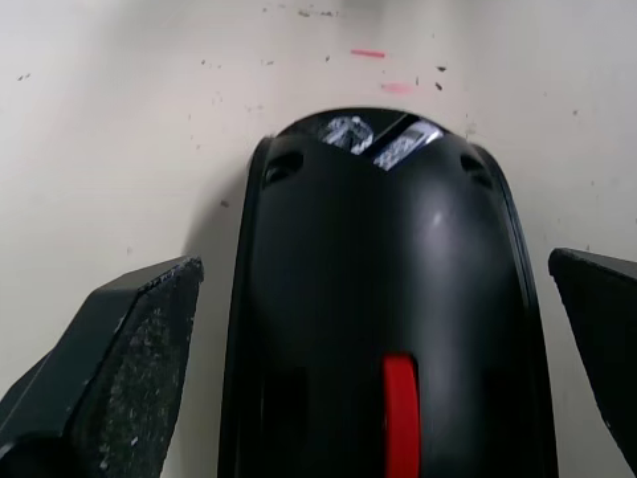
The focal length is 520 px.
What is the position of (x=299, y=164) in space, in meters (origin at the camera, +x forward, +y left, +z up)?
(0.114, 0.004, 0.016)

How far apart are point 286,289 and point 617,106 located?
0.430 ft

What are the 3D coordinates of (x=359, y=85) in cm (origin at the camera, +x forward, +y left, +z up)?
(16.5, -1.3, 4.9)

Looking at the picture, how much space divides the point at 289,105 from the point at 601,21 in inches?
4.95

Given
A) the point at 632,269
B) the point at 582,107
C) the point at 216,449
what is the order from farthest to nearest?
the point at 582,107 > the point at 216,449 > the point at 632,269

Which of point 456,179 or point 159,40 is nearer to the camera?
point 456,179

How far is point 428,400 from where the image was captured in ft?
0.277

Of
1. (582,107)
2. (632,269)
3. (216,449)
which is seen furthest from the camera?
(582,107)

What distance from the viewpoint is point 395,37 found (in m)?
0.181

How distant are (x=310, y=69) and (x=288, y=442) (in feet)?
0.402

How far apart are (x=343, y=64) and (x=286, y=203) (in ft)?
0.270

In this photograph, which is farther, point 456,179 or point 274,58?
point 274,58

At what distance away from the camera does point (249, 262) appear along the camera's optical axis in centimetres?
10.3

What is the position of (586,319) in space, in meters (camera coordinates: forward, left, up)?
(0.092, -0.048, -0.014)

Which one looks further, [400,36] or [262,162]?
[400,36]

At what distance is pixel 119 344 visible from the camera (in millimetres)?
65

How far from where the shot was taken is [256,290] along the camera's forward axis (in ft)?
0.320

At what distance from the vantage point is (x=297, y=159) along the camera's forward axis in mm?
115

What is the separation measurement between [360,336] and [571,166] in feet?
0.308

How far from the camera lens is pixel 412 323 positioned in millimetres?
91

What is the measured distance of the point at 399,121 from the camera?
127mm

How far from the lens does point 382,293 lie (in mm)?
94
